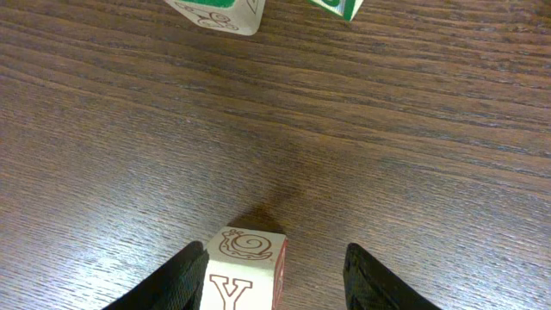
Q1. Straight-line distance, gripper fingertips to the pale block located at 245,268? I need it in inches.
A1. 0.6

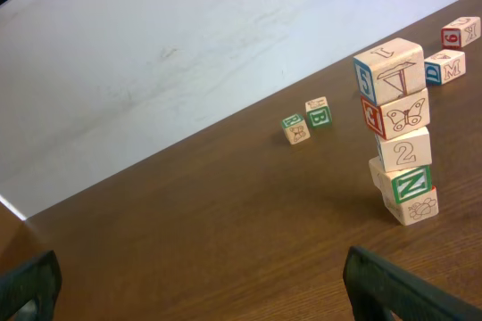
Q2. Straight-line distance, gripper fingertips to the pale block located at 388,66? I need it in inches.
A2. 6.8

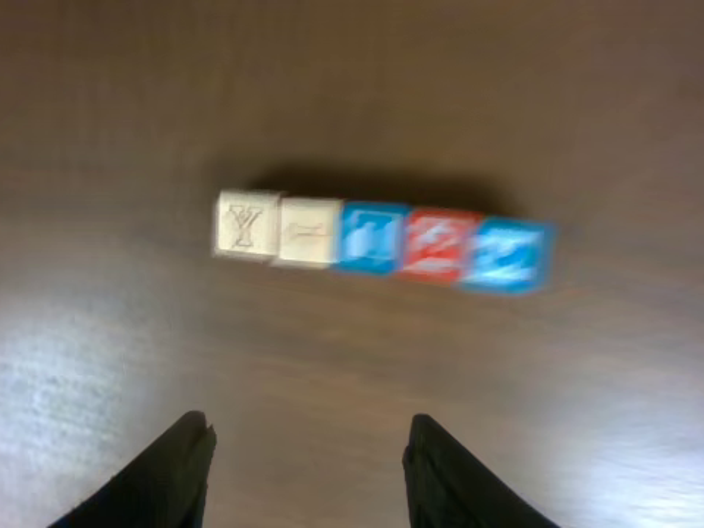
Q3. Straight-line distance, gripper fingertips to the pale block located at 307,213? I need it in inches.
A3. 5.7

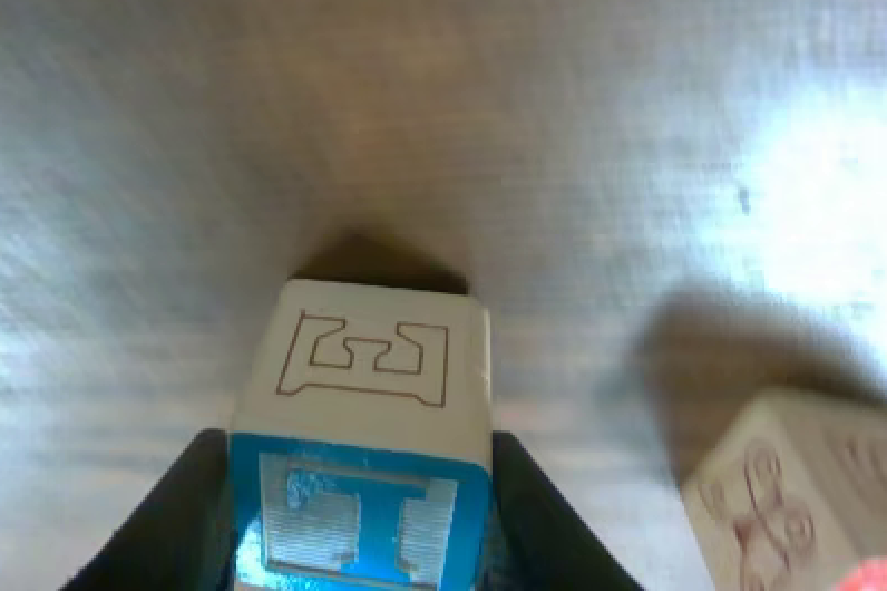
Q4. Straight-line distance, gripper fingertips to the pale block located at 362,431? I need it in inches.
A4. 0.7

